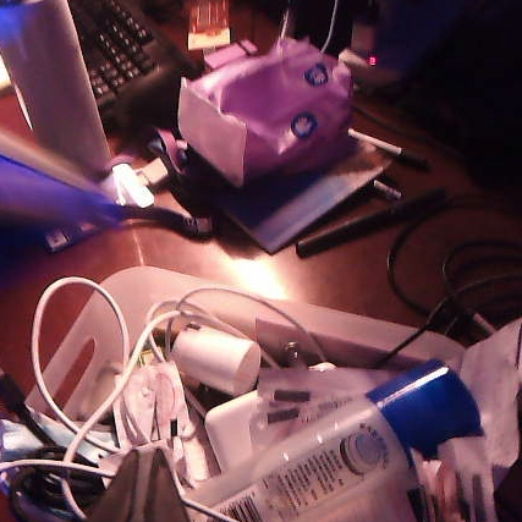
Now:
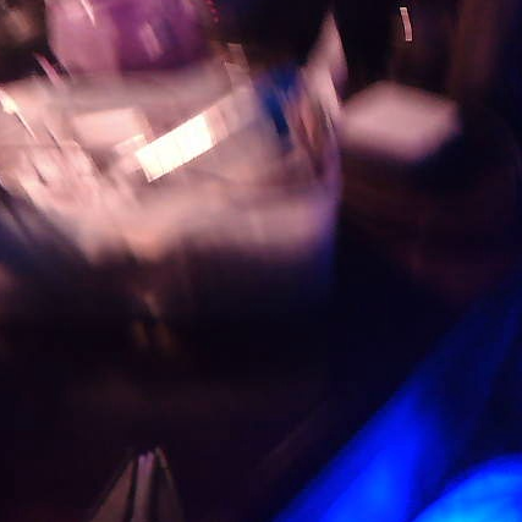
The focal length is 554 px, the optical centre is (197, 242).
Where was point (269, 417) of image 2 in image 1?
out of view
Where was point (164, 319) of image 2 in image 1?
out of view
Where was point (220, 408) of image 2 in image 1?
out of view
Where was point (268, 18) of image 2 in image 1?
[442, 96]
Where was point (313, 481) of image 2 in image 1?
out of view
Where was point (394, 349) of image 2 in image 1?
out of view
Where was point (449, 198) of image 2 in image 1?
out of view
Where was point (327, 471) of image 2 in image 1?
out of view
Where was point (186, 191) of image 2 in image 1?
out of view
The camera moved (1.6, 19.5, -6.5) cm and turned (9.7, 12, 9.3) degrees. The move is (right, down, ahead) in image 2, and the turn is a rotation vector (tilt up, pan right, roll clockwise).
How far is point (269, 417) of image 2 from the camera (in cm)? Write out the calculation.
Same point in image 1: out of view, so can't triangulate
Depth ≈ 26.5 cm
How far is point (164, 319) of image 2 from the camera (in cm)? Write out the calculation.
Same point in image 1: out of view, so can't triangulate
Depth ≈ 31.6 cm
